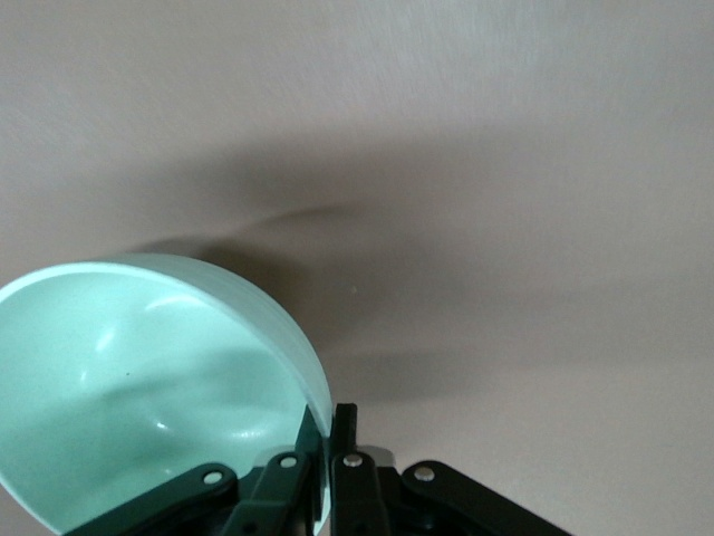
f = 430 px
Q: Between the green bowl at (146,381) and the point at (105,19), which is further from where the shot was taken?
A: The green bowl at (146,381).
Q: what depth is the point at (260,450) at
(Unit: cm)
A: 19.3 cm.
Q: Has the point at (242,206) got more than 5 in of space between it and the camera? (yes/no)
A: Yes.
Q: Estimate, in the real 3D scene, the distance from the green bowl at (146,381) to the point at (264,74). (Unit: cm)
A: 13.6 cm.
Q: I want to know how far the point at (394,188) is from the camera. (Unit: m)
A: 0.170 m.
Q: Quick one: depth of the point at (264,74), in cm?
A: 15.8 cm.
